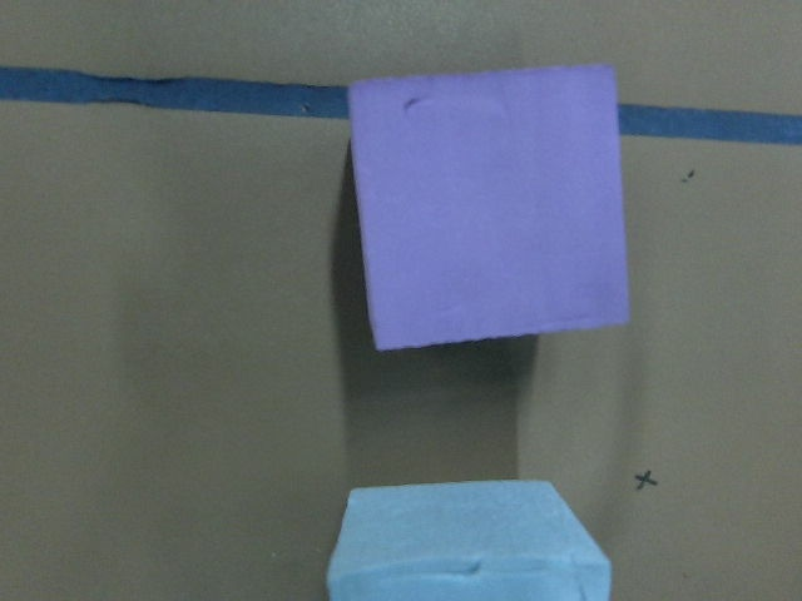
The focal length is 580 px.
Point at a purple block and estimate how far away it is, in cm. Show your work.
Position in the image: (489, 208)
Opposite edges: (480, 73), (502, 336)
Size in pixels = sqrt((502 - 480)**2 + (336 - 73)**2) = 264 px
True size ~ 5.8 cm
Distance from the camera = focal length * true size / size in pixels = 580 * 5.8 / 264 = 12.7 cm
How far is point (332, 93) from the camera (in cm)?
17.8
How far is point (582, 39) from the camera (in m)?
0.185
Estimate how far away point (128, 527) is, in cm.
18.6
